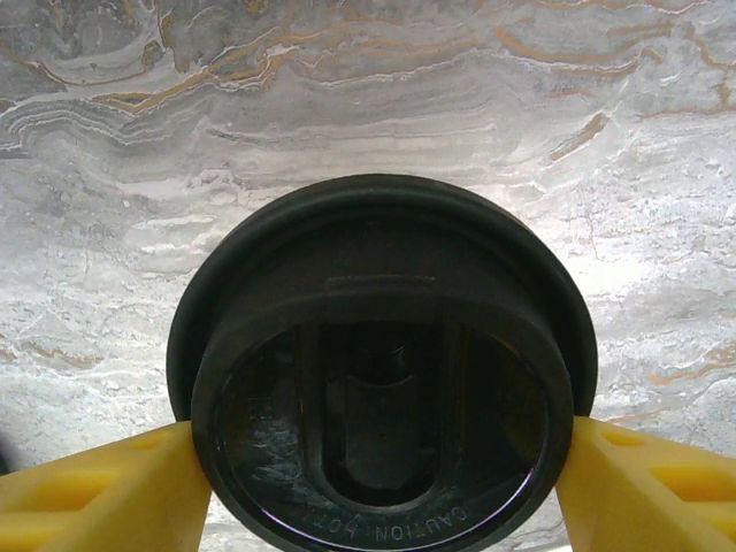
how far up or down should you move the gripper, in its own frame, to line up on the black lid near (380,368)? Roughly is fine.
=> Estimate: 24 millimetres up.
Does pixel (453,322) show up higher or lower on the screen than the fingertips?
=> In the camera image, pixel (453,322) appears higher than the fingertips.
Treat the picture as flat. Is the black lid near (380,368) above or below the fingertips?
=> The black lid near (380,368) appears above the fingertips in the picture.
